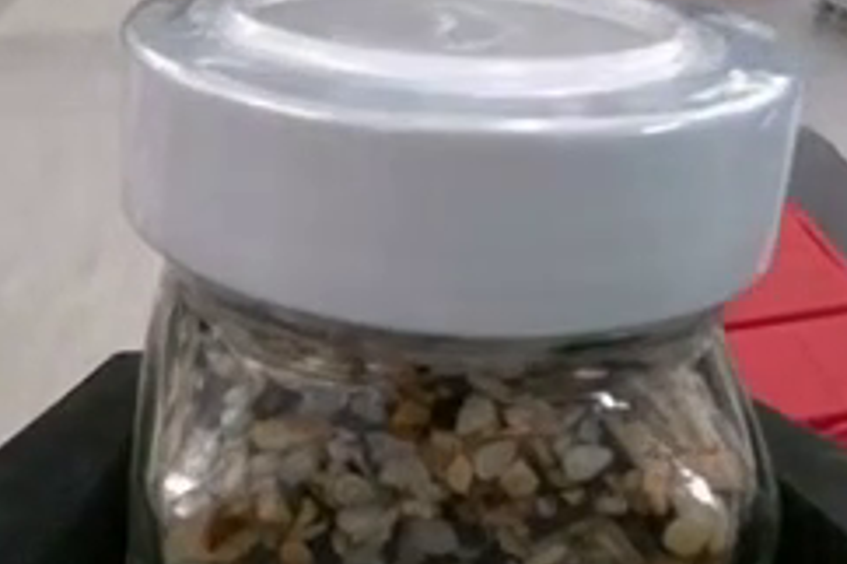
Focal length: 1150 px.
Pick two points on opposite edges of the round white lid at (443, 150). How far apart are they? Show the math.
Physical size ≈ 4.3 cm
Edge pixels: (123, 138), (787, 164)
Apparent size = √((787 − 123)² + (164 − 138)²) = 665 px
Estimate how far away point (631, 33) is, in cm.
7.9
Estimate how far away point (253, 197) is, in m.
0.069
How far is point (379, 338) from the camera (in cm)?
7.0
